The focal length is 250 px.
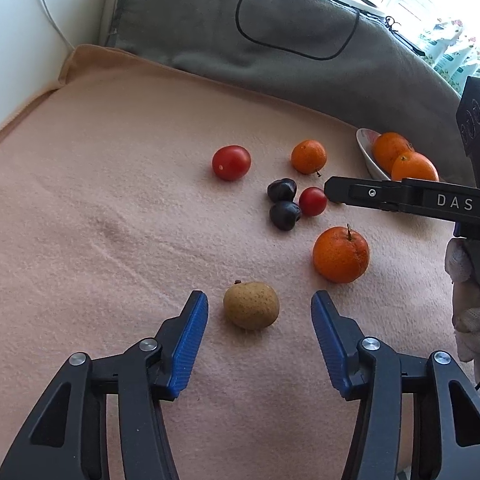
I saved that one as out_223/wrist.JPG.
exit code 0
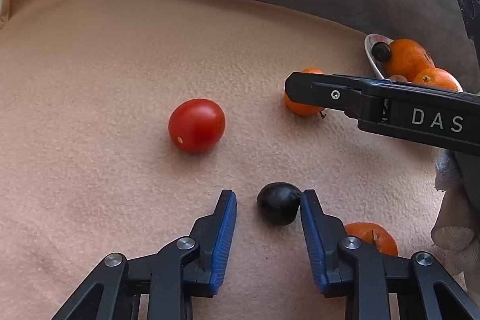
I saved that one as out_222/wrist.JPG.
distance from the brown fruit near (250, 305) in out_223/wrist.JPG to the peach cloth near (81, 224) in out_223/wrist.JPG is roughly 116 millimeters
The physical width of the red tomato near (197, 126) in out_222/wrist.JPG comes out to 32 millimeters.
